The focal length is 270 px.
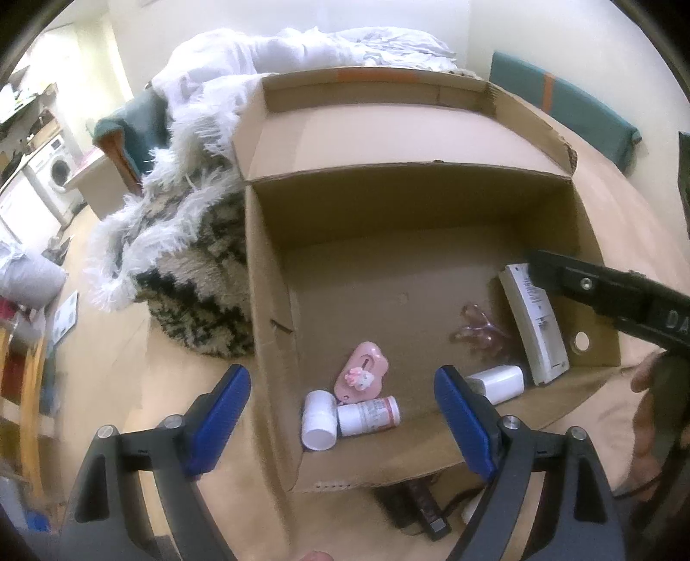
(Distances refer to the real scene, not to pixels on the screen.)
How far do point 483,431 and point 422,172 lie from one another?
0.156 meters

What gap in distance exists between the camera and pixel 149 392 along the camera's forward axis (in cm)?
22.6

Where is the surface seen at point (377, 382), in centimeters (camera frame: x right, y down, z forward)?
(2.9, 7.4, 20.9)

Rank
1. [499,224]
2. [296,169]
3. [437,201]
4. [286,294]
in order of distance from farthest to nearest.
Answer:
[499,224] > [286,294] > [437,201] > [296,169]

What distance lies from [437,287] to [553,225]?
0.148 meters

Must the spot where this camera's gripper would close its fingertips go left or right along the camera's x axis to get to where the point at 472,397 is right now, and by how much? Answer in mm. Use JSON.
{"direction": "right", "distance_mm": 46}

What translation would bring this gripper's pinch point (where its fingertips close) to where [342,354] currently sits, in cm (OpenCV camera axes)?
(0.0, 1.8, 9.4)

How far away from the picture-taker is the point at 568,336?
0.200 metres

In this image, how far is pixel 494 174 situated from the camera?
0.162m

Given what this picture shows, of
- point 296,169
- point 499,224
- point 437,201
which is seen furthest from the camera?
point 499,224

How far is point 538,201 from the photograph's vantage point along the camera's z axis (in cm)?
20.3

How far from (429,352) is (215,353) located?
7.99 inches

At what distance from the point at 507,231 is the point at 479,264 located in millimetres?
64

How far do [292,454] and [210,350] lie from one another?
146 millimetres

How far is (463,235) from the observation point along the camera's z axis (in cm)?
25.4

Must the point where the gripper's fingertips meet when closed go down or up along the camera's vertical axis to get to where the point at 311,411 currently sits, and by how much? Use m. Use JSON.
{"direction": "down", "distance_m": 0.052}

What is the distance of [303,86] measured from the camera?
230 mm

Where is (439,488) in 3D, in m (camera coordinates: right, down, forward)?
(0.082, 0.165, 0.169)

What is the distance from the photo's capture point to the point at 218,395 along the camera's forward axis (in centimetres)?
8.4

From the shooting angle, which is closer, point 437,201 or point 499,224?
point 437,201

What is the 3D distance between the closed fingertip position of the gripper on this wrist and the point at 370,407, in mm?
87

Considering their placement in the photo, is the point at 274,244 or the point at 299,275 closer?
the point at 274,244

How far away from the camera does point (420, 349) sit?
0.741 feet

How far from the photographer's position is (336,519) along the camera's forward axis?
0.159 metres

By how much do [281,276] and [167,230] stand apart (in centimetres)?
12.7

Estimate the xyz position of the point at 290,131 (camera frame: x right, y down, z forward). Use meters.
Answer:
(-0.044, -0.138, 0.195)

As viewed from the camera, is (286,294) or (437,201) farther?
(286,294)
